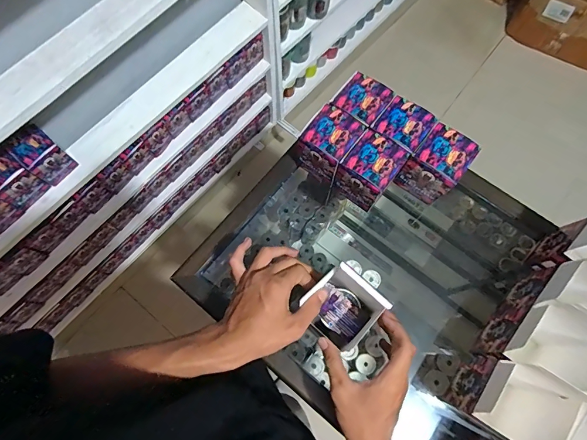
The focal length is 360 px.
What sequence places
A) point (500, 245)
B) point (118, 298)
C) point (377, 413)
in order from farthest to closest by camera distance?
point (118, 298) > point (500, 245) > point (377, 413)

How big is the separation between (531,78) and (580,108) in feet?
0.94

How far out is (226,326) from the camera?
40.8cm

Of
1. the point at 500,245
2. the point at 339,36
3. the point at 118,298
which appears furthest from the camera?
the point at 118,298

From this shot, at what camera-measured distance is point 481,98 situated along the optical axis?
1.97m

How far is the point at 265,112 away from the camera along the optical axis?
1258 millimetres

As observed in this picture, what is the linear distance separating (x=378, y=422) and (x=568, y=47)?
197.6 cm

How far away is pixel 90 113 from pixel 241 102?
451mm

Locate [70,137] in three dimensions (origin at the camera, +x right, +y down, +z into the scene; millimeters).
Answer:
(-491, -182, 773)

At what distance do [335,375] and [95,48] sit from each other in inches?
24.52

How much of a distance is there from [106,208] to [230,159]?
0.48 m

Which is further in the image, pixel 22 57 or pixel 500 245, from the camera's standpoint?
pixel 500 245

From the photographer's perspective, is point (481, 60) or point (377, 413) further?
point (481, 60)

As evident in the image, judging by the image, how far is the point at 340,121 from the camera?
0.53 m

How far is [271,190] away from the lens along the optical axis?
0.59 m

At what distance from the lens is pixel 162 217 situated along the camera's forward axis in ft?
3.89

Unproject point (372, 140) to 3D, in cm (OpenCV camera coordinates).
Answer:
(11.1, -11.4, 52.4)

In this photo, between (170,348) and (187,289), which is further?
(187,289)

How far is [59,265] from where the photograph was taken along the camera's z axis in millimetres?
921

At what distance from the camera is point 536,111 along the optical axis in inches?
77.14

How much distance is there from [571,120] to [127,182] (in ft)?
7.04

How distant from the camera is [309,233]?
29.48 inches

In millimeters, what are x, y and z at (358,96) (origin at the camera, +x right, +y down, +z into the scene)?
(95, -182, 541)
